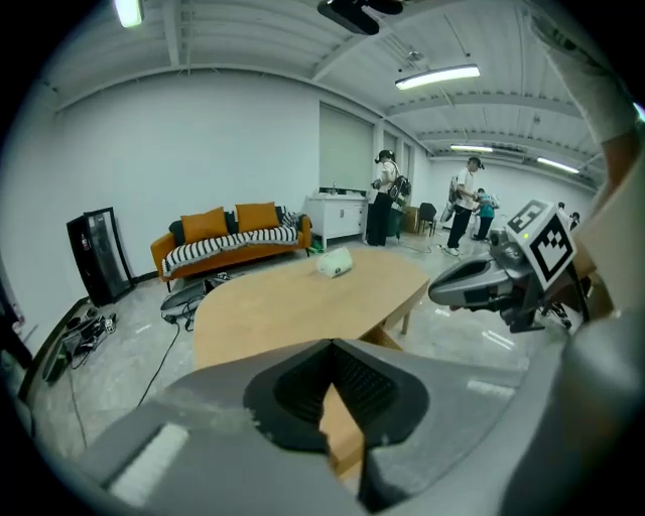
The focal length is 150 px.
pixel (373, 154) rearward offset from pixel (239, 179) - 1.21 m
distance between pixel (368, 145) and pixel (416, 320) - 3.49 m
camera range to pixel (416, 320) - 0.94 m
